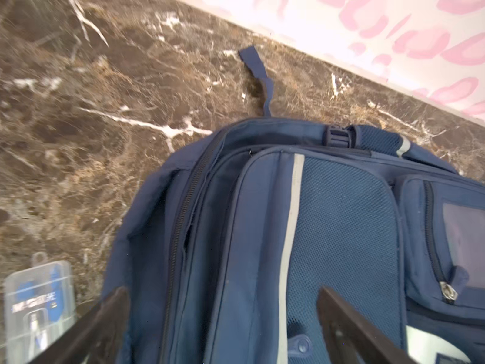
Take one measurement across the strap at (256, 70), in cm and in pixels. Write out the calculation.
Actual span ≈ 9.0 cm
Endpoints: (247, 47), (269, 102)
Apparent span = sqrt((269 - 247)^2 + (102 - 47)^2) = 59 px
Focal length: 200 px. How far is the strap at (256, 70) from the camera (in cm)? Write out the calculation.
Distance = focal length * actual span / apparent span = 200 * 9.0 / 59 = 30.5 cm
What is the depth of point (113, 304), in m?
0.081
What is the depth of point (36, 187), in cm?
20.1
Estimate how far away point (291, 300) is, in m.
0.155
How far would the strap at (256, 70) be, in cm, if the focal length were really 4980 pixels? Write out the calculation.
Distance = focal length * actual span / apparent span = 4980 * 9.0 / 59 = 759.7 cm
